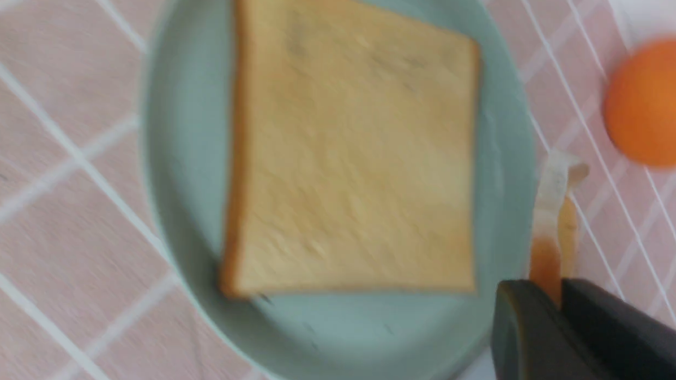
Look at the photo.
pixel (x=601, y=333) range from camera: 9 centimetres
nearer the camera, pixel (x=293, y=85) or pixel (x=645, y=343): pixel (x=645, y=343)
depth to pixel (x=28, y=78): 16 centimetres
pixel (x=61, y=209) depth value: 16 centimetres
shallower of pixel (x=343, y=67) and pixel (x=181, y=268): pixel (x=181, y=268)
